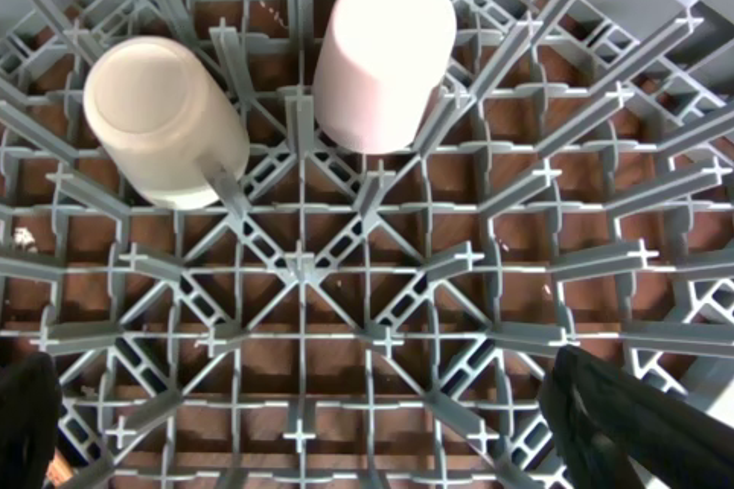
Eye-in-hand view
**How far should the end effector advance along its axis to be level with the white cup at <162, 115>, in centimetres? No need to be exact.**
14

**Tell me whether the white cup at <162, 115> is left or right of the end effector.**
left

